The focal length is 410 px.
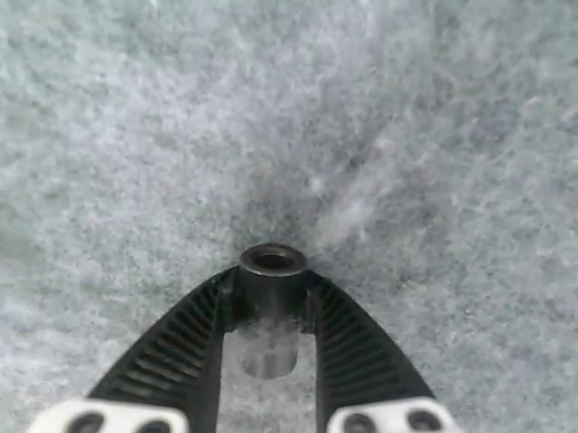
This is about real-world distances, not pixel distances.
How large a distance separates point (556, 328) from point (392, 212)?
6.6 cm

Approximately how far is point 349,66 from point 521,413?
5.04 inches

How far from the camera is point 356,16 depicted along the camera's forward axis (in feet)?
0.311

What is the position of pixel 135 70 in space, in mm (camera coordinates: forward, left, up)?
(101, 40, 36)

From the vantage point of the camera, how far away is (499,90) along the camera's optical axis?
99mm

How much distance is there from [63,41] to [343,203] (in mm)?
80

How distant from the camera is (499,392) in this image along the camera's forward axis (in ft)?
0.443

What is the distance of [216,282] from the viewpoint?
0.113 meters

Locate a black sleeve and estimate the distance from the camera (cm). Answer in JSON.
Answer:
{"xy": [272, 269], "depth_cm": 10.5}

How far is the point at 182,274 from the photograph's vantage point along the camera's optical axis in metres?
0.121

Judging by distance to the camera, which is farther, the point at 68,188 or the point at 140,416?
the point at 68,188

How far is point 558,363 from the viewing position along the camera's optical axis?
0.430 feet

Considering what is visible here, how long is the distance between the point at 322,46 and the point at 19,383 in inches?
5.69

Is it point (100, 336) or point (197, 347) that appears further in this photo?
point (100, 336)

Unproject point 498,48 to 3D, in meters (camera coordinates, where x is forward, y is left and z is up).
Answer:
(0.096, -0.047, 0.040)

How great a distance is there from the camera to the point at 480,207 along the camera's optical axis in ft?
0.364

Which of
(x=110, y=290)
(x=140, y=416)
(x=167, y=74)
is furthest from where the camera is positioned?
(x=110, y=290)

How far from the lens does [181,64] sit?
0.100 m
